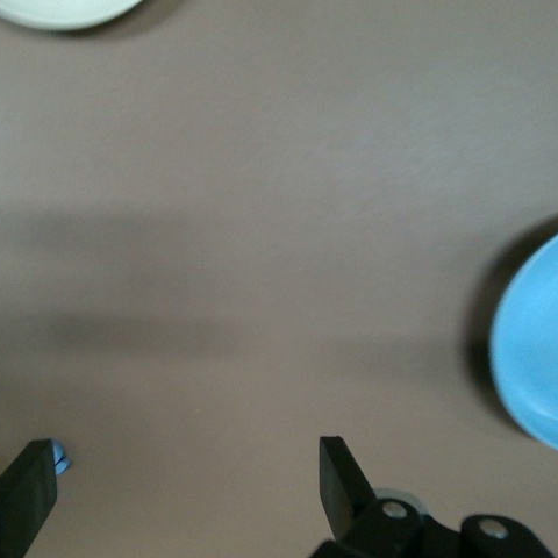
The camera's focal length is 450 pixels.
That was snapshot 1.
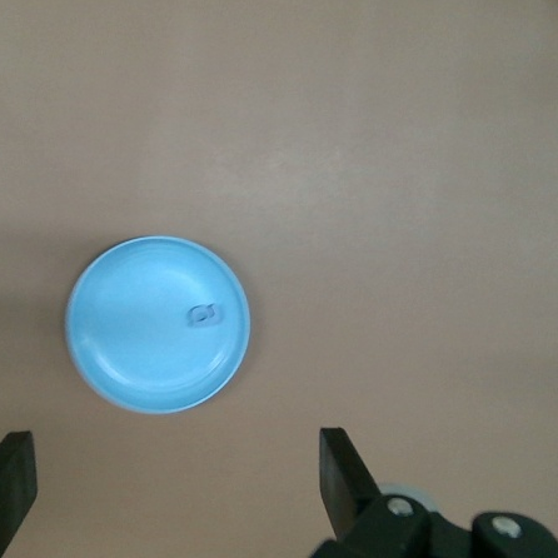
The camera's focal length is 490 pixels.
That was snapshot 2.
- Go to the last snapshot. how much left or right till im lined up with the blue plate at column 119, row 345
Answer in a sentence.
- My estimate is 88 millimetres left.
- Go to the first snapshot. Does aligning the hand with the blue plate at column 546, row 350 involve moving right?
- yes
